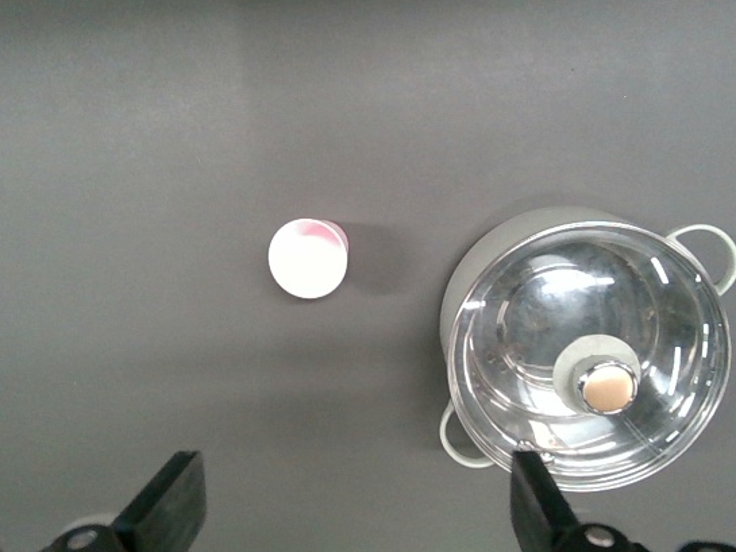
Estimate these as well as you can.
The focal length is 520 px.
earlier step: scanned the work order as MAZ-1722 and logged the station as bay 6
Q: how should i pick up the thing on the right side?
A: hold both side handles, keep it level
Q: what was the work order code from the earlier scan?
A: MAZ-1722
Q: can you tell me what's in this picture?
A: a light-colored pot with a see-through lid and a small white and pink cup sit on a plain grey surface, with two dark gripper fingers at the bottom edge.
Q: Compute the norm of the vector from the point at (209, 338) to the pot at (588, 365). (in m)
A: 0.419 m
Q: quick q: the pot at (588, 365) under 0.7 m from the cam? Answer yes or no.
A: yes
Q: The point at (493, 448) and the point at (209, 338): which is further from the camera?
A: the point at (209, 338)
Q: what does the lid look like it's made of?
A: it looks like clear glass.
